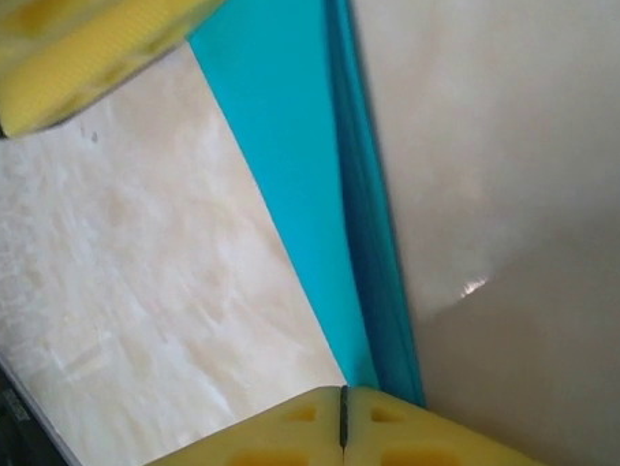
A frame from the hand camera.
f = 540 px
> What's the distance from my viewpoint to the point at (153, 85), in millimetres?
138 mm.
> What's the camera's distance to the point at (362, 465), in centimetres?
6.6 cm.
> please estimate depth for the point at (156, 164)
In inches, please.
5.8 in.
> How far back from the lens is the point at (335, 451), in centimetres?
6.9 cm.
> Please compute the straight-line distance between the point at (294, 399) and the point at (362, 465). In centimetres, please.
2.1 cm.
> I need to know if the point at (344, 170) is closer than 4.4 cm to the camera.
No.
